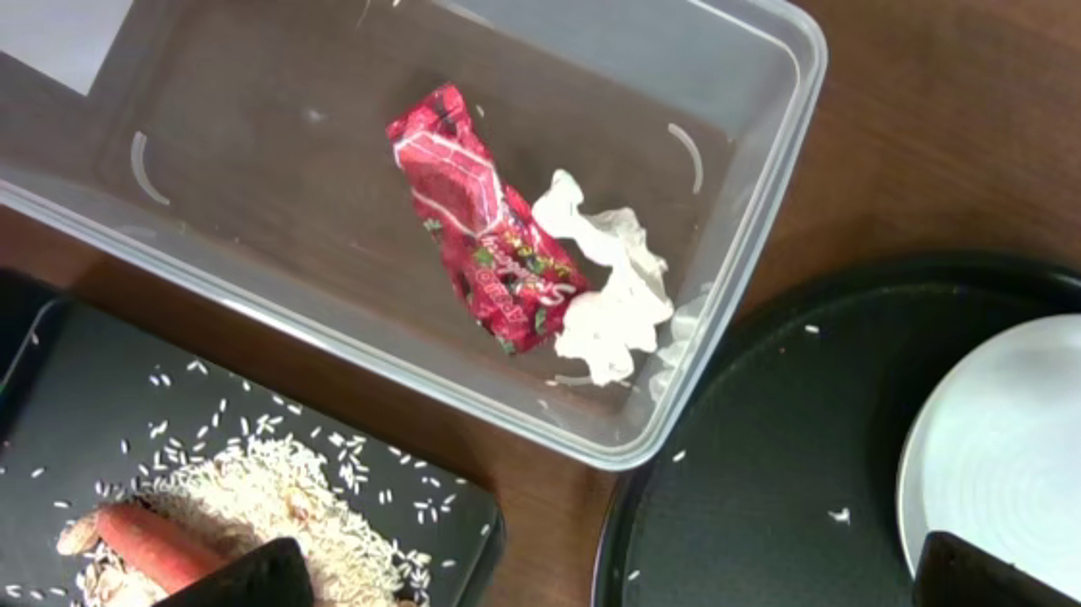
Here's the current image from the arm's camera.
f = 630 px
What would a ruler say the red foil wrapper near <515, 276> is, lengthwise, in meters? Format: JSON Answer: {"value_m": 0.128}
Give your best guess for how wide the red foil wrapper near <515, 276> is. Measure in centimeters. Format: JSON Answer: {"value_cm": 4.6}
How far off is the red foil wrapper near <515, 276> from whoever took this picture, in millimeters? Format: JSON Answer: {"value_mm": 313}
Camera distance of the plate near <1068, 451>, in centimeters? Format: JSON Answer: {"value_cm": 32.6}
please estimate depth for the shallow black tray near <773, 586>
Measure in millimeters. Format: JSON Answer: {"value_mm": 318}
